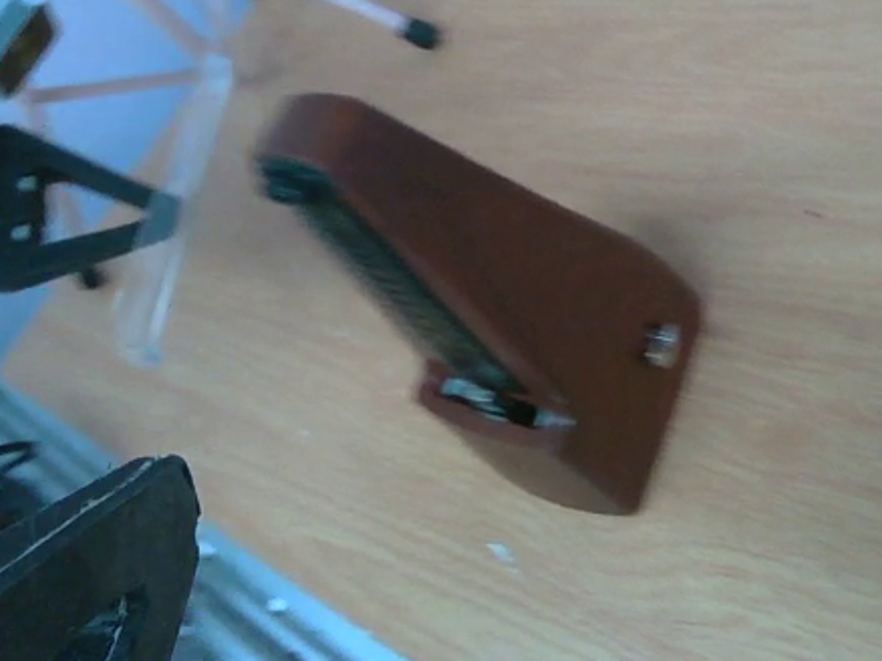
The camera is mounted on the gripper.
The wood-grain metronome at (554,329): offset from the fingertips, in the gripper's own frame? Left 0.1 in / down 3.4 in / forward 6.5 in
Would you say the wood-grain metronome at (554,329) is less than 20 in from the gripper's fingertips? Yes
